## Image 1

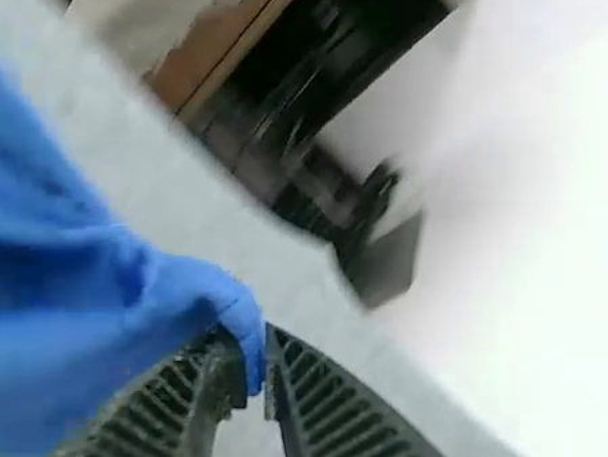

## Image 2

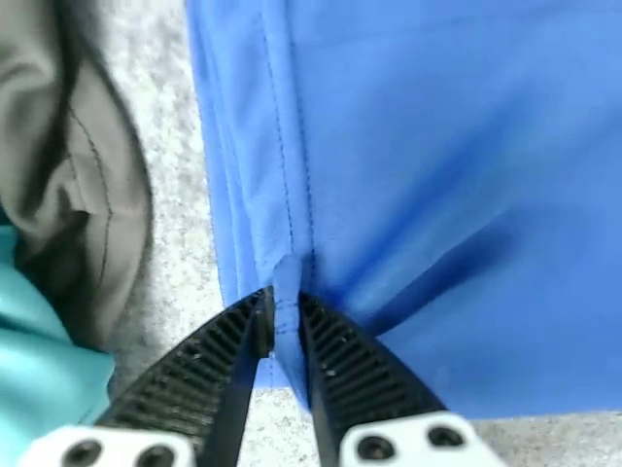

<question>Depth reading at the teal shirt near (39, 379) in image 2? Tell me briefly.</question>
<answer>The depth is 5.1 inches.</answer>
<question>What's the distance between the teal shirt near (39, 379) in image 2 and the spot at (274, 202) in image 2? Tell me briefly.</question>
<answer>Close to 3.4 inches.</answer>
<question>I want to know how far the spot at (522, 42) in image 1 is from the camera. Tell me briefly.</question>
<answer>That's 54.2 inches.</answer>
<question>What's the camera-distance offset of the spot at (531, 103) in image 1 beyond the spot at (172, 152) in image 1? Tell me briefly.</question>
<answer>Just about 24.8 inches.</answer>
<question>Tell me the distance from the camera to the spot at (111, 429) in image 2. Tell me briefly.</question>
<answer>The spot at (111, 429) in image 2 sits about 3.0 inches away.</answer>
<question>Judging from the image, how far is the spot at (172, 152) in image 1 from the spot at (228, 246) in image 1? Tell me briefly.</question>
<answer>Close to 4.1 inches.</answer>
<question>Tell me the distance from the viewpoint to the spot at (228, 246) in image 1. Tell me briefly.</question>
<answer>Its depth is about 21.6 inches.</answer>
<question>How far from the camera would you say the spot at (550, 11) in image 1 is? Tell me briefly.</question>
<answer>Maybe 53.2 inches.</answer>
